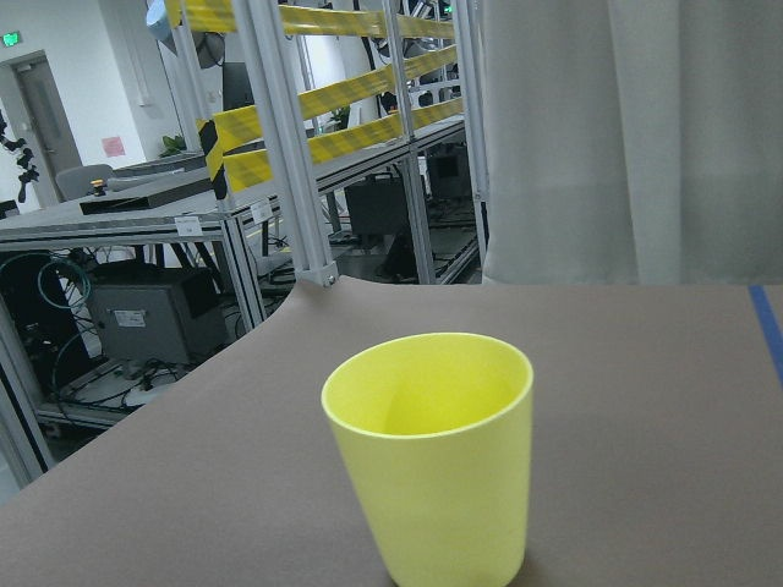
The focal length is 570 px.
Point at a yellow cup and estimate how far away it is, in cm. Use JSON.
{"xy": [428, 410], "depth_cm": 25.7}
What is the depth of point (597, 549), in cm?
24.0
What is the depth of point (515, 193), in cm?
106.8
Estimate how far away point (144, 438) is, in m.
0.398
